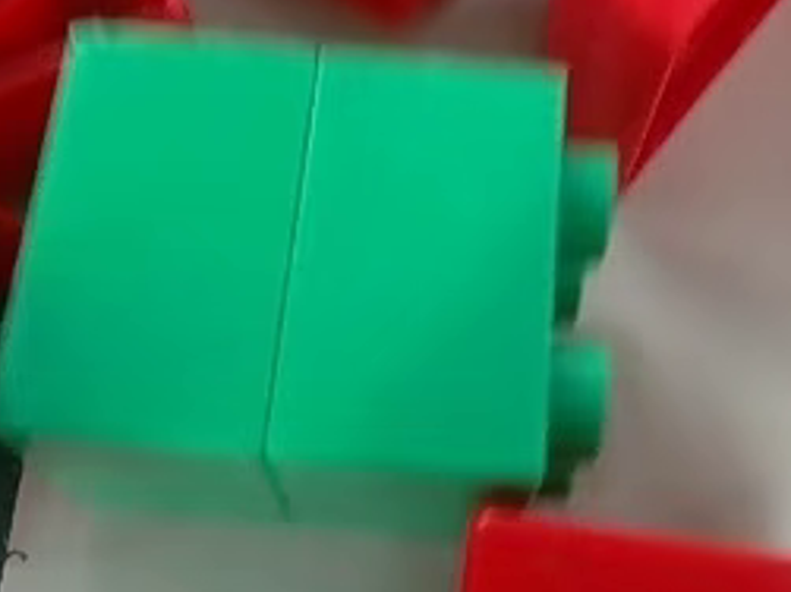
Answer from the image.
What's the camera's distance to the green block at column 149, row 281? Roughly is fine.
88 mm.
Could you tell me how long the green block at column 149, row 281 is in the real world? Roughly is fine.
31 mm.
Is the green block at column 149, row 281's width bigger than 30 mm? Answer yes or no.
No.
